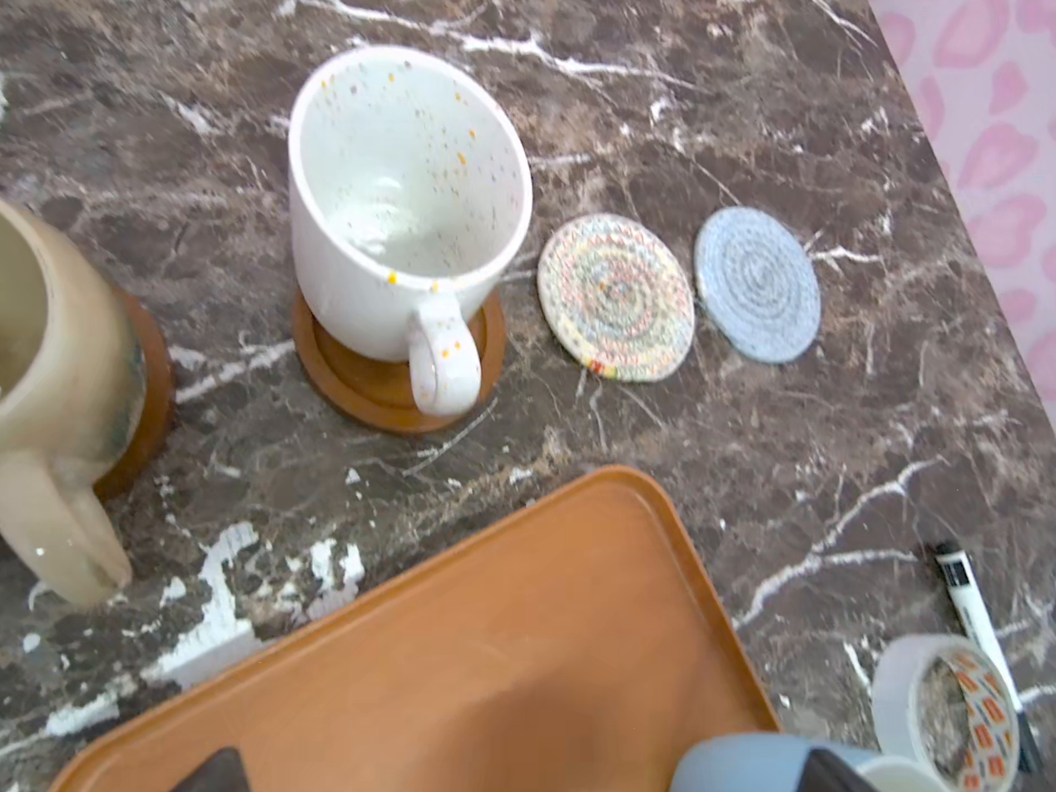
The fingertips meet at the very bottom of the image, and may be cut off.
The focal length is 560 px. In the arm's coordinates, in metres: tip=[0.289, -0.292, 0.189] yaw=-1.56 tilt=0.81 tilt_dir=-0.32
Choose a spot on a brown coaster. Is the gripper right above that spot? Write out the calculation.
Brown coaster: pixel (345, 386)
Going straight down, the gripper lands at: (383, 695)
Gap right in the image ~ -0.028 m
Gap up in the image ~ 0.133 m
Image right, in the arm's axes = (cos(yaw), sin(yaw)) = (cos(-1.56), sin(-1.56)) = (0.011, -1.000)
Image up, in the arm's axes = (-sin(yaw), cos(yaw)) = (1.000, 0.011)
Move = gap right * image right + gap up * image up = -0.028 * (0.011, -1.000) + 0.133 * (1.000, 0.011) = (0.133, 0.029) m
Target = tip + move = (0.289, -0.292) + (0.133, 0.029) = (0.422, -0.263) m
Distance to move = sqrt(0.133**2 + 0.029**2) = 0.136 m
Lined up (within 0.02 m)? 0.136 >= 0.02, so no
